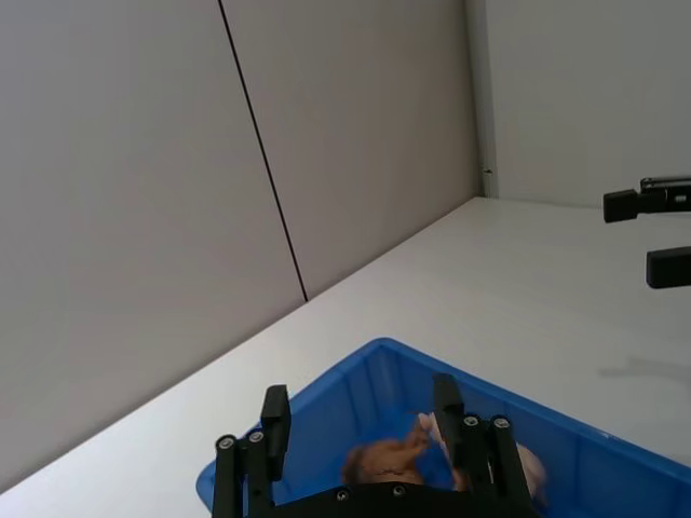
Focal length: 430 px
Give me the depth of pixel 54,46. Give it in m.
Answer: 0.360 metres.
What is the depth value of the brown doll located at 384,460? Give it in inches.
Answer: 11.5 inches.
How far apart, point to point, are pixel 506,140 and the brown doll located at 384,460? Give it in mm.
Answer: 600 millimetres.
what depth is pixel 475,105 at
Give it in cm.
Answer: 75.4 centimetres.
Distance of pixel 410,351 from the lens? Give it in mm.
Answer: 336 millimetres.
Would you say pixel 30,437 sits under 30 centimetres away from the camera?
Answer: No.
